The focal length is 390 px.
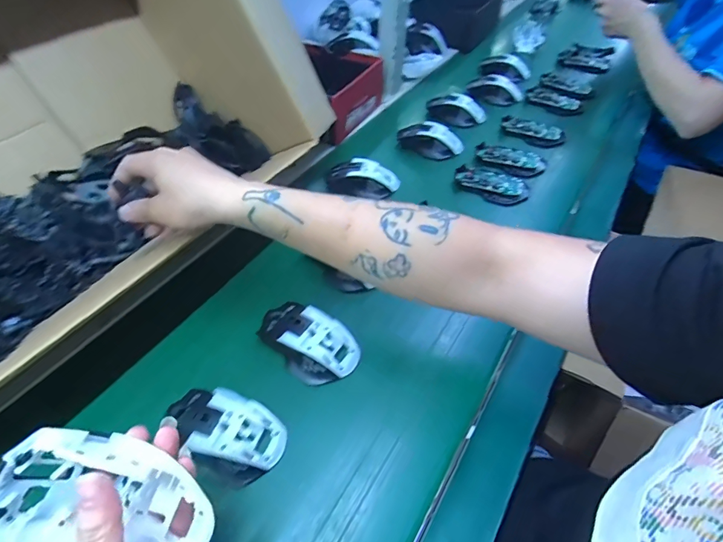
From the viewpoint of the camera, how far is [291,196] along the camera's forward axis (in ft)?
1.098

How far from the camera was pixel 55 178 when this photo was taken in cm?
47.4

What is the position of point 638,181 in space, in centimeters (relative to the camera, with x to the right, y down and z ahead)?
(61.0, -19.6, 86.0)

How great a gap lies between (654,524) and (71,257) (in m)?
0.549

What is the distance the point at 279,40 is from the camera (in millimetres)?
596

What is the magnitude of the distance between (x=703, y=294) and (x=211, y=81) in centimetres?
58.7

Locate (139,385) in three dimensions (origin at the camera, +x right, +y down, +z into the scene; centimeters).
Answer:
(-23.8, 12.2, 41.9)

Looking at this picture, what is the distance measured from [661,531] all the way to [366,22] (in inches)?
36.53

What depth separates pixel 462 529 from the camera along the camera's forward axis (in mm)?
329

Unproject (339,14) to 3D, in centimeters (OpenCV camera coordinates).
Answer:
(-4.6, -53.8, 82.2)

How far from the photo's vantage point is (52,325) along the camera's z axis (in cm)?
37.3

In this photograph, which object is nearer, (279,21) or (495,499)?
(495,499)

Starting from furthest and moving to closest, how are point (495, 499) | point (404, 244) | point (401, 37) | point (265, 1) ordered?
point (401, 37)
point (265, 1)
point (495, 499)
point (404, 244)

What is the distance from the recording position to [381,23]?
2.418 ft

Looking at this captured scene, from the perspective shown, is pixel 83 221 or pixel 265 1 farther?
pixel 265 1

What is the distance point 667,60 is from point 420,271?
65.5 cm

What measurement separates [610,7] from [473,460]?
89.7cm

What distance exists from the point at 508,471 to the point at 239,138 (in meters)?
0.527

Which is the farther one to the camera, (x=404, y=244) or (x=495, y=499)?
(x=495, y=499)

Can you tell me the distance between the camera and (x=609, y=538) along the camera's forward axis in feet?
0.819

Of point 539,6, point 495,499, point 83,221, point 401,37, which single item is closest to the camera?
point 495,499

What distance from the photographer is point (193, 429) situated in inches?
13.59

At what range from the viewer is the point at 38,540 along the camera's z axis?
21.5 centimetres
